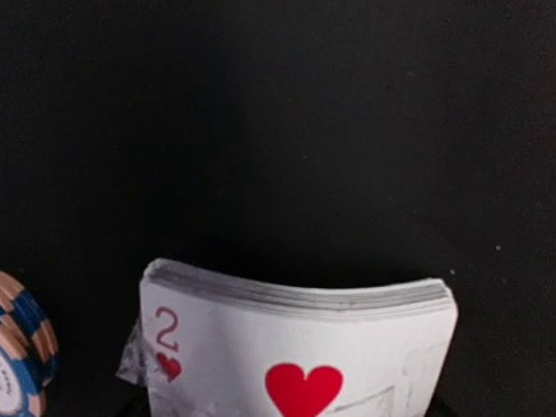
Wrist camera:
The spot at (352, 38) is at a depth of 7.6 centimeters.
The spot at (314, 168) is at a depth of 8.3 centimeters.
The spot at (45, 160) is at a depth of 9.2 centimeters.
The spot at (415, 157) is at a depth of 7.8 centimeters.
